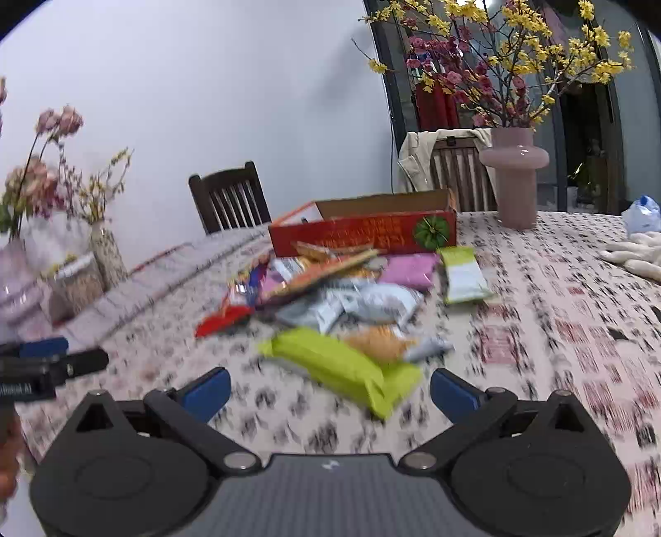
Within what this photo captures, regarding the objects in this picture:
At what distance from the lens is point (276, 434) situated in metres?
0.207

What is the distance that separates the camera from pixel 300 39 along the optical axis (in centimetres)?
152.6

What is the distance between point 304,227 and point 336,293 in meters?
0.209

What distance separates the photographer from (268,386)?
260mm

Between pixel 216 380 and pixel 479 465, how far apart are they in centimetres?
9.7

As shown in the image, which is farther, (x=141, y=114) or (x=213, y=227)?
(x=213, y=227)

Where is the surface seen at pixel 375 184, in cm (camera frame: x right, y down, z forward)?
(29.0, -74.6, 191.3)

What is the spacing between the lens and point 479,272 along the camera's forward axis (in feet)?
1.079

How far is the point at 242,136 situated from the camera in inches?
50.36

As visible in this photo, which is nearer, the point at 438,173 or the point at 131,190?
the point at 131,190

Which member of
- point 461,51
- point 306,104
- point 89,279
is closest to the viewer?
point 461,51

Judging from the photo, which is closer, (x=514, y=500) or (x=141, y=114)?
(x=514, y=500)

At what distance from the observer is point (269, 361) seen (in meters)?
0.292

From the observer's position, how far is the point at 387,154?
181.1 centimetres

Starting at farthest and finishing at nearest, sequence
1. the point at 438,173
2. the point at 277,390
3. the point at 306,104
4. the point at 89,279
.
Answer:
1. the point at 306,104
2. the point at 438,173
3. the point at 89,279
4. the point at 277,390

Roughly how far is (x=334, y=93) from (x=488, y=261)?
183.5 cm

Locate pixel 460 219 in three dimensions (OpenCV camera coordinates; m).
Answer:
(0.278, -0.171, 0.610)

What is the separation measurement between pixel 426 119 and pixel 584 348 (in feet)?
4.656

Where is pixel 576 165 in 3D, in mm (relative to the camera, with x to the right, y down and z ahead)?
(2838, -1549, 2462)

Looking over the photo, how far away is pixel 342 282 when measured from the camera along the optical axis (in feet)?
1.175

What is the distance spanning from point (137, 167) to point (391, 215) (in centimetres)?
84.3

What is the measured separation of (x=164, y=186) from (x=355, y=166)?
132.5 centimetres

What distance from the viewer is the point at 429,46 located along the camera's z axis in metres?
0.450
